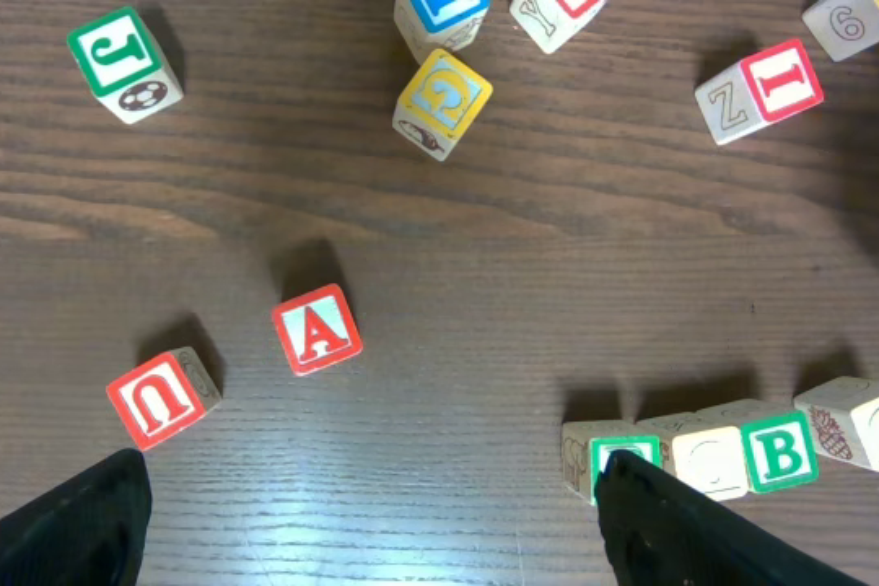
> Gripper needs to go left or right to reach the cube at (319, 327)?
left
> The cube at (319, 327): still ahead of the fingertips after they advance 0.2 m in the direction they face? Answer yes or no.
no
